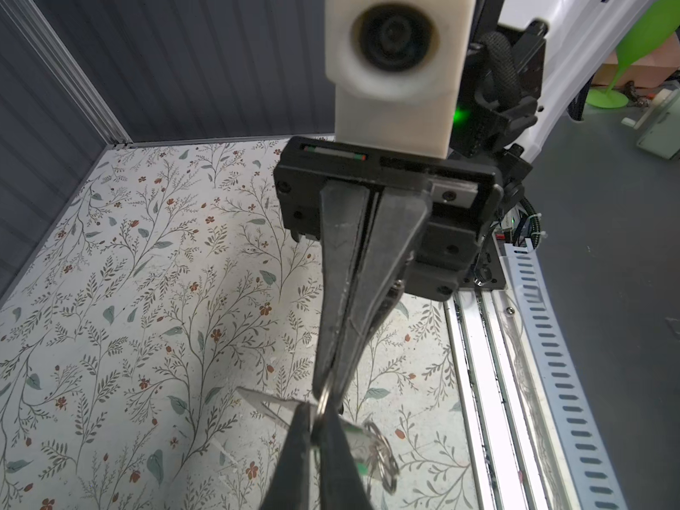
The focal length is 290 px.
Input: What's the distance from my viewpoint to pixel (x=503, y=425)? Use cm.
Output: 33.2 centimetres
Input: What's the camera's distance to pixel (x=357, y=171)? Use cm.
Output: 13.0 centimetres
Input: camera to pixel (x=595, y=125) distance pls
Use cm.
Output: 57.2 centimetres
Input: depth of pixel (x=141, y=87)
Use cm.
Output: 60.0 centimetres
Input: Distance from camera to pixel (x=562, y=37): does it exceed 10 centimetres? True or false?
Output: true
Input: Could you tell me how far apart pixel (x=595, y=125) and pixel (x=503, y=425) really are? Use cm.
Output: 54.6 centimetres
